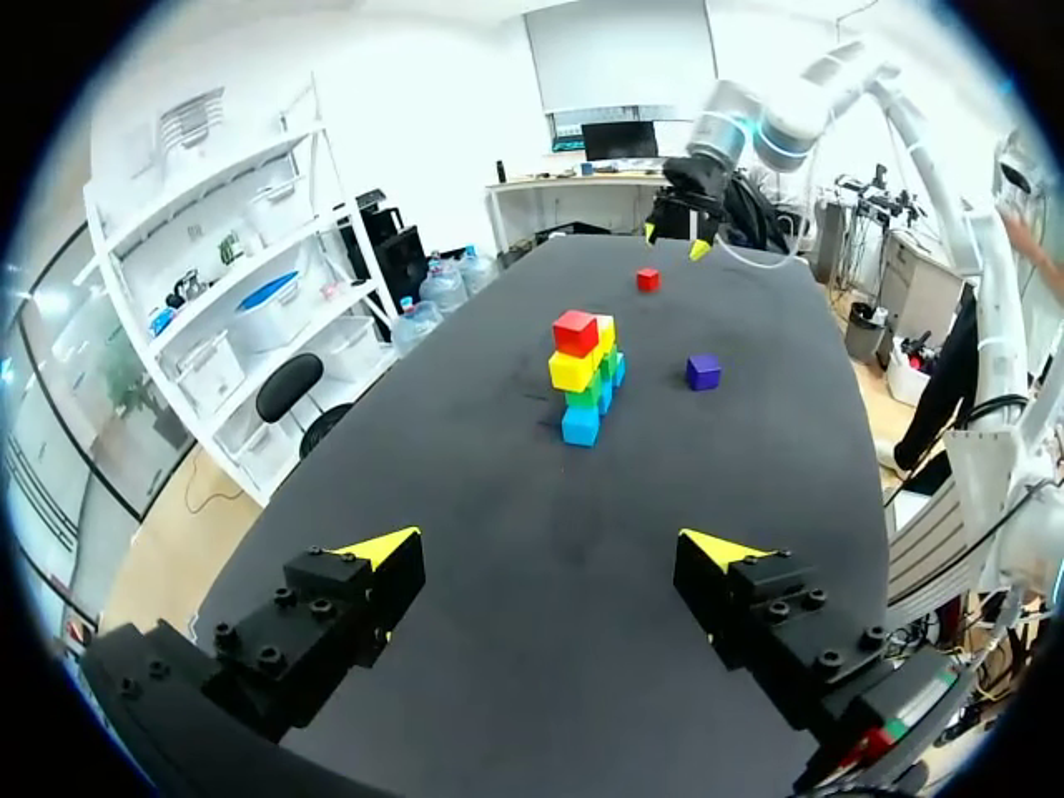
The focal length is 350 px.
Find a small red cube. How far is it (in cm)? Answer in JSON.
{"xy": [649, 278], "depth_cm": 56.3}
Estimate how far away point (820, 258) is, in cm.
203.5
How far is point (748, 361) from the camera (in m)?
0.410
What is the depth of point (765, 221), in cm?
104.0
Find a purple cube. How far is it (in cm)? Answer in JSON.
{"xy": [704, 366], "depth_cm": 37.2}
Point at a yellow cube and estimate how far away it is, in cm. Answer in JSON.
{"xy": [571, 373], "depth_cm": 31.6}
